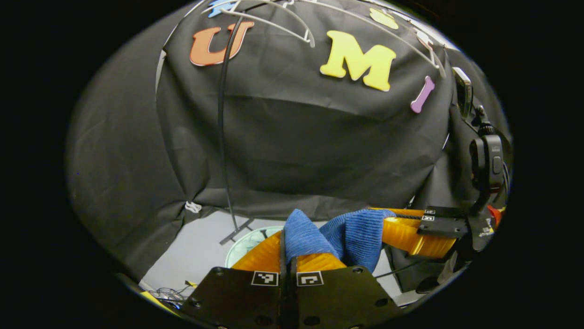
- I want to know how far pixel (371,178) is from the camera.
- 787 millimetres
- Where along the depth axis is the grey floor at (196,249), counting from the camera?
- 657 millimetres
- Checking: how far is pixel (184,236) from my camera right now?
- 693 millimetres
- How much is the distance from the grey floor at (196,249) to the black cloth wall at (294,136)?
- 959 millimetres
- Quick one: depth of pixel (371,127)?
- 597 millimetres
- So how far away from us is the black cloth wall at (294,136) in this picture?
- 626 millimetres
- i need the depth for pixel (205,172)
- 781 millimetres
